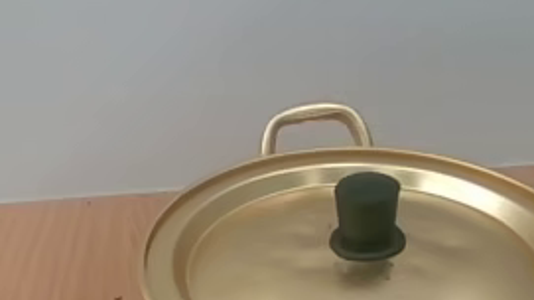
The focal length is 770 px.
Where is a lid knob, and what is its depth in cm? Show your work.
Pixel: (367, 198)
Opposite edges: (367, 172), (367, 259)
Size in the image = 259 - 172 = 87 px
Real size ≈ 3.1 cm
Depth = focal length * real size / size in the image = 770 * 3.1 / 87 = 27.4 cm
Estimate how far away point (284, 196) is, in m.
0.340
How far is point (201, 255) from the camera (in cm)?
30.4
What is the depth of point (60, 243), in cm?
45.7
